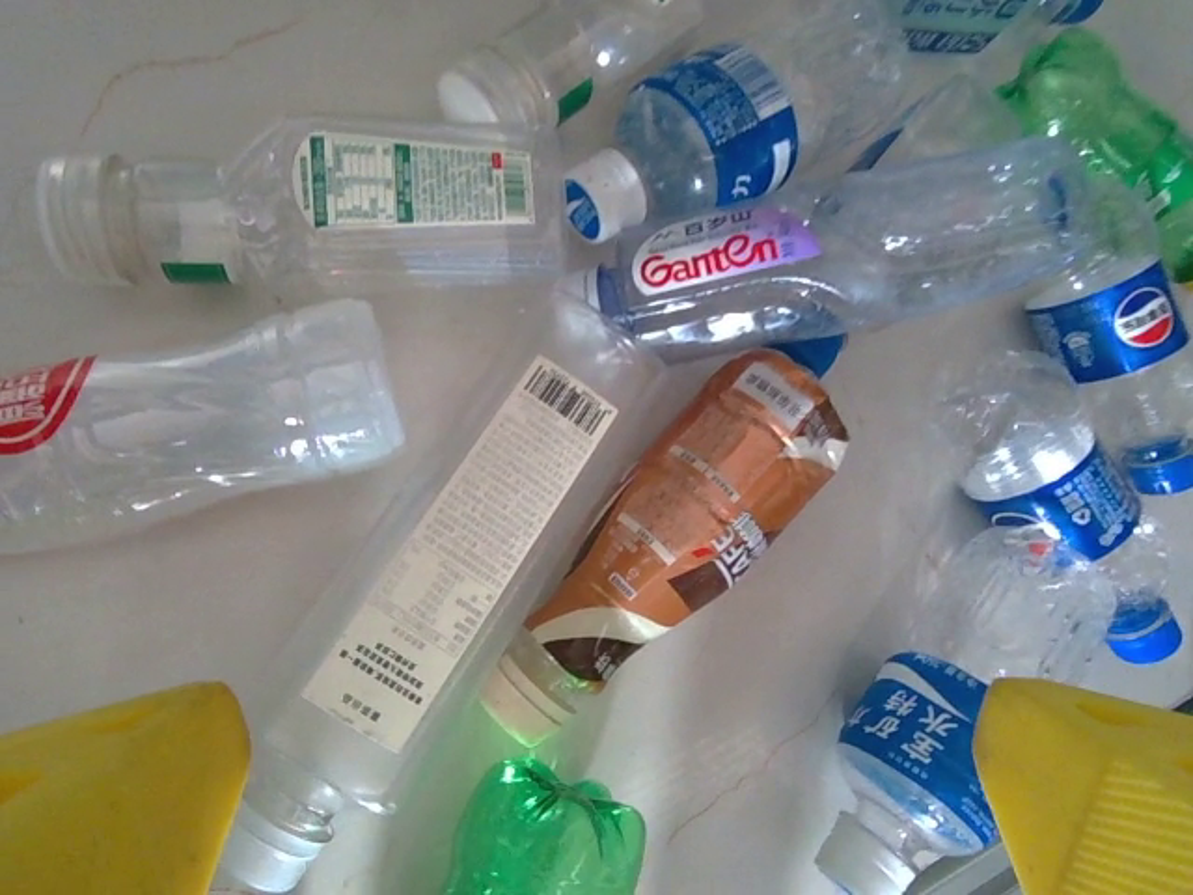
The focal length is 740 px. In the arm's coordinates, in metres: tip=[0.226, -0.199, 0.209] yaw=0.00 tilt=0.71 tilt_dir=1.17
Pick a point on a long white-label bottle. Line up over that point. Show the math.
Long white-label bottle: at (450, 562)
Where the gripper would land: (465, 648)
Gap right in the picture ~ -0.006 m
Gap up in the picture ~ 0.026 m
Picture right, in the arm's axes = (cos(yaw), sin(yaw)) = (cos(0.00), sin(0.00)) = (1.000, 0.000)
Picture up, in the arm's axes = (-sin(yaw), cos(yaw)) = (0.000, 1.000)
Move = gap right * picture right + gap up * picture up = -0.006 * (1.000, 0.000) + 0.026 * (0.000, 1.000) = (-0.006, 0.026) m
Target = tip + move = (0.226, -0.199) + (-0.006, 0.026) = (0.220, -0.173) m
Distance to move = sqrt((-0.006)**2 + 0.026**2) = 0.027 m
Lined up before the move (within 0.02 m)? 0.027 >= 0.02, so no
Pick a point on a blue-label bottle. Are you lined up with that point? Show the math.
Blue-label bottle: at (1128, 317)
Where the gripper would land: (465, 648)
Gap right in the picture ~ 0.296 m
Gap up in the picture ~ 0.135 m
Picture right, in the arm's axes = (cos(yaw), sin(yaw)) = (cos(0.00), sin(0.00)) = (1.000, 0.000)
Picture up, in the arm's axes = (-sin(yaw), cos(yaw)) = (0.000, 1.000)
Move = gap right * picture right + gap up * picture up = 0.296 * (1.000, 0.000) + 0.135 * (0.000, 1.000) = (0.296, 0.135) m
Target = tip + move = (0.226, -0.199) + (0.296, 0.135) = (0.522, -0.064) m
Distance to move = sqrt(0.296**2 + 0.135**2) = 0.325 m
Lined up (within 0.02 m)? 0.325 >= 0.02, so no
